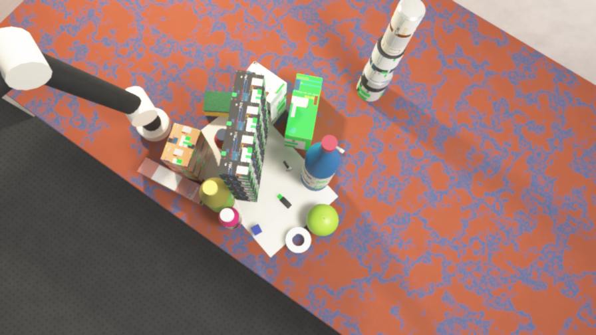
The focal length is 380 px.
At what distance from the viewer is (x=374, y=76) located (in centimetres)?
94.4

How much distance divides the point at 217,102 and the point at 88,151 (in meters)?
0.36

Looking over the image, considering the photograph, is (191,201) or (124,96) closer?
(124,96)

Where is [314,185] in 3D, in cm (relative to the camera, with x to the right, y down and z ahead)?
(4.0, 4.3, 93.1)

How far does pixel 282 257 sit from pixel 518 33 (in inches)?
36.99

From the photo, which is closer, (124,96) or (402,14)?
(402,14)

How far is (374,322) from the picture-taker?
93.4cm

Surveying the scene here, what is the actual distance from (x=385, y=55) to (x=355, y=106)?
233 millimetres

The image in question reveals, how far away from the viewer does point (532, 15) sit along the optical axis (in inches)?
41.50

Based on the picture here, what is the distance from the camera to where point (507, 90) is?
110.2 cm

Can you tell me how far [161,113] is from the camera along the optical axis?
100.1 centimetres

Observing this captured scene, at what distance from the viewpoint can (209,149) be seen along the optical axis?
0.98 m

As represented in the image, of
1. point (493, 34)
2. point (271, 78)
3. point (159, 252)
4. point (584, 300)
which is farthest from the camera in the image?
point (159, 252)

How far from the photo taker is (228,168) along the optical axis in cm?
69.8

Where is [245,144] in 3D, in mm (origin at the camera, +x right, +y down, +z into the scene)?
(-98, -42, 710)

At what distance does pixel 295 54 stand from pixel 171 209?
54.7cm

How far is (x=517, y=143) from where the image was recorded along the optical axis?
106.4 centimetres
